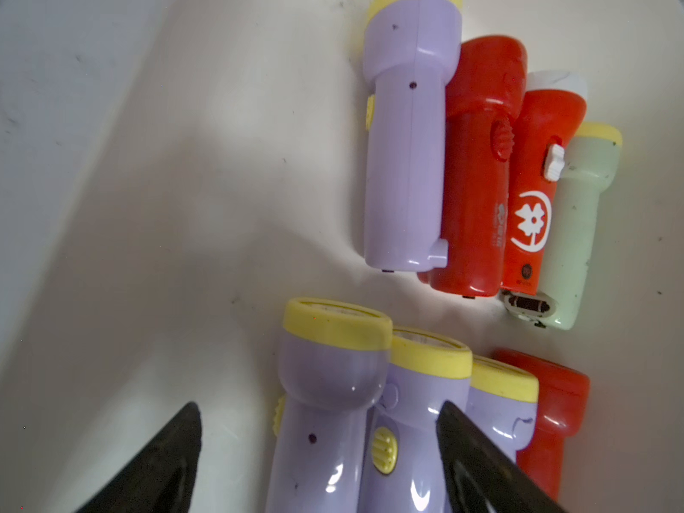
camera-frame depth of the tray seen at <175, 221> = 11.4 cm
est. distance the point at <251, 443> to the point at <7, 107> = 15.5 cm
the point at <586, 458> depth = 17.2 cm
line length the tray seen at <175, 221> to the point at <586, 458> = 24.1 cm
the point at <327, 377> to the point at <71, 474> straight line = 9.9 cm
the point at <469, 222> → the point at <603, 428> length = 13.2 cm
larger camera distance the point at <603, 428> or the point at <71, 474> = The point at <603, 428>
